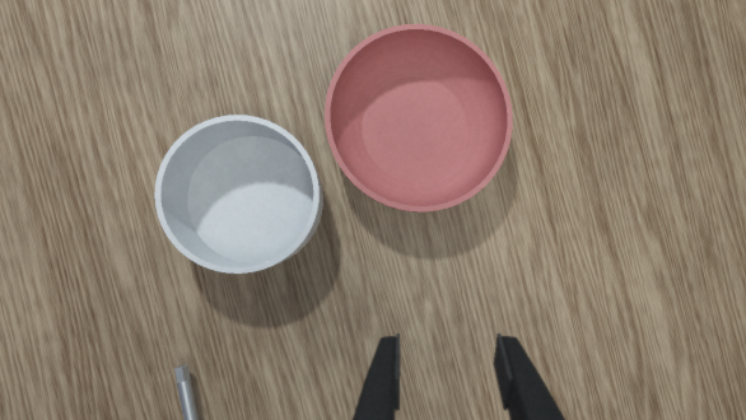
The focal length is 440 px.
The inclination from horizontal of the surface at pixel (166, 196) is 88 deg.
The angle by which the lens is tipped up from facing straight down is 4 deg.
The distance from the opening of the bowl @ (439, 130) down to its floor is 0.033 metres.
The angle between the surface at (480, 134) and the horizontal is 38 deg.
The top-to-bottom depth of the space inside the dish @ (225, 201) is 0.042 metres.
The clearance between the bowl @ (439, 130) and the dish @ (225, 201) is 0.015 metres.
